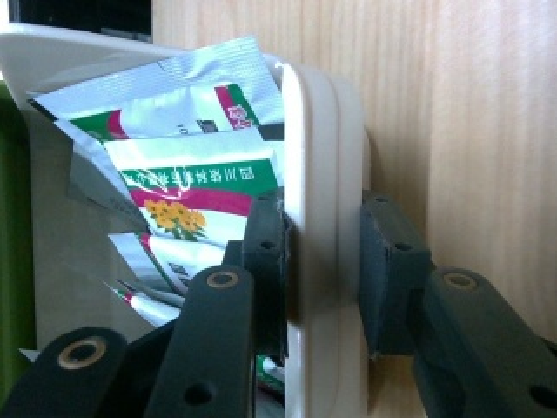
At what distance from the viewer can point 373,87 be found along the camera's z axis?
5.81 inches

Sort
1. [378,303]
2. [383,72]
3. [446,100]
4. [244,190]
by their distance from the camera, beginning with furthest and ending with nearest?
[383,72]
[446,100]
[244,190]
[378,303]

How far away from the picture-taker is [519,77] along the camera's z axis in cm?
10.0

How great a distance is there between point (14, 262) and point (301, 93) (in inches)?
5.08

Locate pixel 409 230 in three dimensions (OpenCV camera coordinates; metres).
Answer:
(0.027, 0.004, 0.076)

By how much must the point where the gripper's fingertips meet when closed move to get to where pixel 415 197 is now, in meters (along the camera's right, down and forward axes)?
(0.037, -0.012, 0.018)

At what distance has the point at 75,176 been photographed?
14.1 cm

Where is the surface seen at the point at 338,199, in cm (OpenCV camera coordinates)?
(1.3, -0.2, 8.3)

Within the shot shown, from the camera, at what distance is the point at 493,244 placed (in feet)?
0.35

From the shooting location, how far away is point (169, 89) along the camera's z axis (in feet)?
0.28

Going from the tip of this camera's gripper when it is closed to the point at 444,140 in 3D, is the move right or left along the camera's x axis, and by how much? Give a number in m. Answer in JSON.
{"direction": "right", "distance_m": 0.042}

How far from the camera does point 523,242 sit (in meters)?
0.10

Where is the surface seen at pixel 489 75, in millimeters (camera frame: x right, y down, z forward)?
(61, -38, 107)

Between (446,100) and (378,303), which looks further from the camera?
(446,100)

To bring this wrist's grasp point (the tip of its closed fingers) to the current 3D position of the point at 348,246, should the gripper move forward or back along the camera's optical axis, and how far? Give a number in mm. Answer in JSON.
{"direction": "back", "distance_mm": 27}

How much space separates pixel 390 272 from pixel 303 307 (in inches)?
0.83

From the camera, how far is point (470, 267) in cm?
11.4

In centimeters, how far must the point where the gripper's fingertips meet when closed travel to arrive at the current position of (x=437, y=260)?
4.4

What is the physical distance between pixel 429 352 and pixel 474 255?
55 mm

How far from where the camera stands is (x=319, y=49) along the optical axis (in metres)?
0.18

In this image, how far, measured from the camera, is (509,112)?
10.3 centimetres

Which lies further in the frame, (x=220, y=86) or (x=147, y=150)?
(x=147, y=150)

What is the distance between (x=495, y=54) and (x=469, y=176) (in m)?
0.04

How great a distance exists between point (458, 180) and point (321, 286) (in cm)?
6.3

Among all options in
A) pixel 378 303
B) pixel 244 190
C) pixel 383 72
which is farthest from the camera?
pixel 383 72

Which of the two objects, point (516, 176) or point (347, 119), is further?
point (516, 176)

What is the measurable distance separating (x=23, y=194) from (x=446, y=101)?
15.4cm
